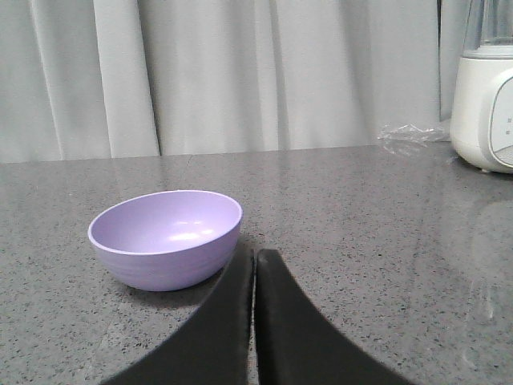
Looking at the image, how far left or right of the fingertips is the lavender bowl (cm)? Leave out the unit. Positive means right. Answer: -9.0
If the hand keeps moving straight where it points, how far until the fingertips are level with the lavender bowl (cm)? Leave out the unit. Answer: 25.2
